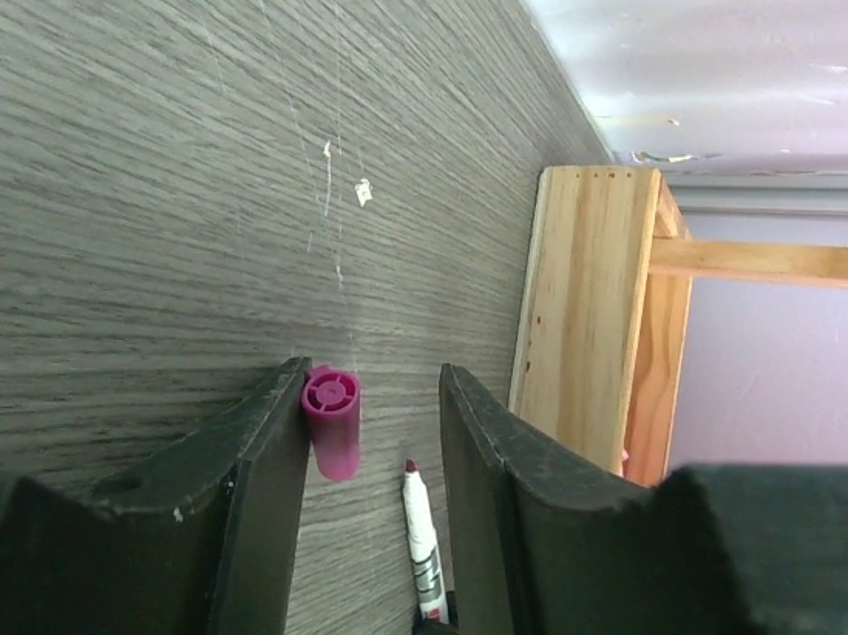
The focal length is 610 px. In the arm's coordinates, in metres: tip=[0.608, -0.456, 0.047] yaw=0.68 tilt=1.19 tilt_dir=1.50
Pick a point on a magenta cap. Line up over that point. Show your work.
Magenta cap: at (335, 424)
Spot straight below the gripper: (319, 366)
Gap right in the image: about -0.020 m (as if seen from straight overhead; perspective puts the point's pixel right of the landing spot)
Gap up in the image: about -0.007 m
Image right, in the arm's axes = (cos(yaw), sin(yaw)) = (cos(0.68), sin(0.68)) = (0.778, 0.629)
Image up, in the arm's axes = (-sin(yaw), cos(yaw)) = (-0.629, 0.778)
Move = gap right * image right + gap up * image up = -0.020 * (0.778, 0.629) + (-0.007) * (-0.629, 0.778) = (-0.011, -0.018) m
Goal = tip + move = (0.608, -0.456) + (-0.011, -0.018) = (0.597, -0.474) m
Distance to move = sqrt((-0.011)^2 + (-0.018)^2) = 0.021 m
Lined up before the move (within 0.02 m)? 0.021 >= 0.02, so no
